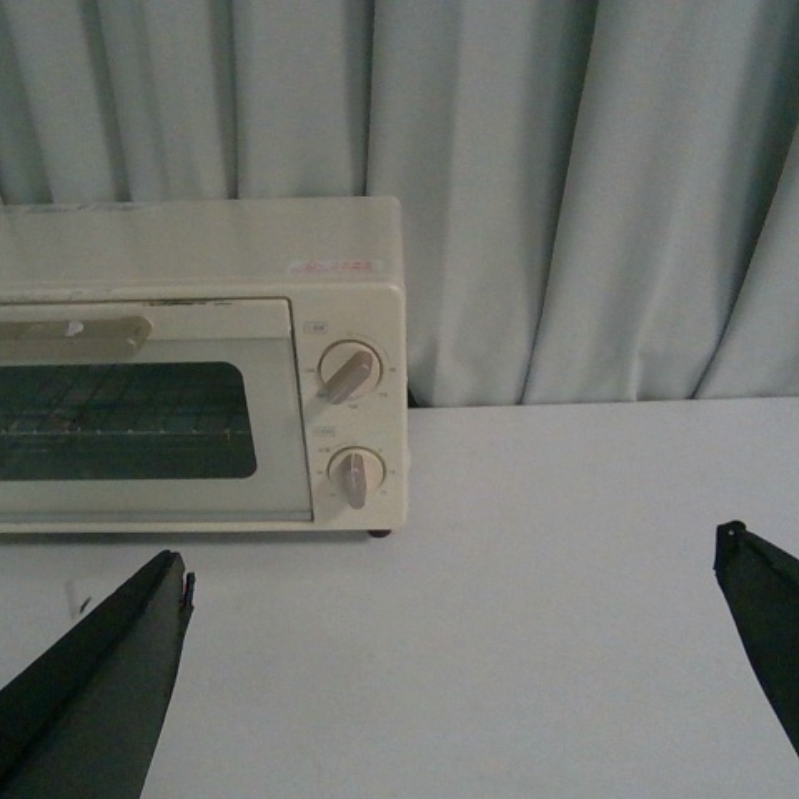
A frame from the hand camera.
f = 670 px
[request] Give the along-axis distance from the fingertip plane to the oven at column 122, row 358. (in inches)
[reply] around 10 inches
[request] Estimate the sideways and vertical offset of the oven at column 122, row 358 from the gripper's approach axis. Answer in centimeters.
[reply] left 14 centimeters, down 8 centimeters
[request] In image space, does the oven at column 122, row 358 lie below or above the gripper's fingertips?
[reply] above
